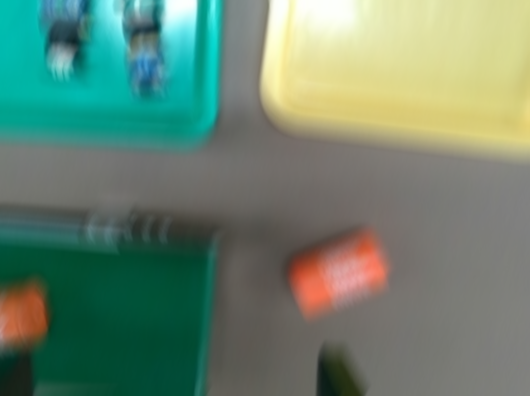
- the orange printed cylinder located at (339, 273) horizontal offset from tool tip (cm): 13 right
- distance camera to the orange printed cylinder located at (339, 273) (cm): 43
